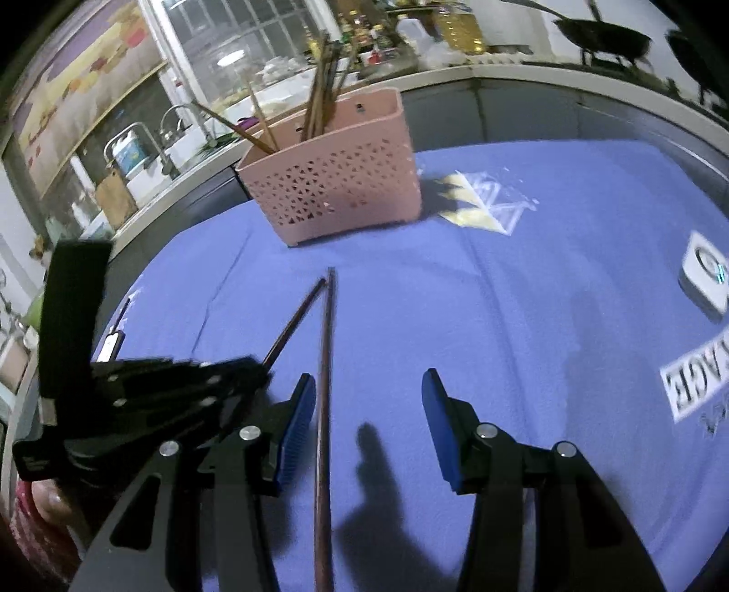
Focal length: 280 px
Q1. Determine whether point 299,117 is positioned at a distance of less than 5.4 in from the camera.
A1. no

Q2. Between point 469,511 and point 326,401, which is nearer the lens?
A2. Between point 326,401 and point 469,511, the one more in the foreground is point 469,511.

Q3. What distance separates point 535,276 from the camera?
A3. The camera depth at point 535,276 is 6.8 in.

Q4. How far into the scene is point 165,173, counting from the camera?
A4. Point 165,173 has a depth from the camera of 30.5 in.

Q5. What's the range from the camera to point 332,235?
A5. Point 332,235 has a depth from the camera of 11.1 in.

